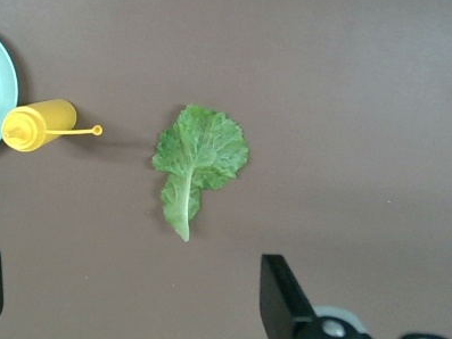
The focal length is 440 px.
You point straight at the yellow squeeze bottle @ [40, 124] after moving 114 mm left and 5 mm up.
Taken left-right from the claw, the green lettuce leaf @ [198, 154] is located 59 mm right.
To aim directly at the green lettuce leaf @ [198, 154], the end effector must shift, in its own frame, down.
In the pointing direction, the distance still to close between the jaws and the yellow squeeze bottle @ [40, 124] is 294 mm.
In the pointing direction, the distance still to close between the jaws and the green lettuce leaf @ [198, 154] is 409 mm.
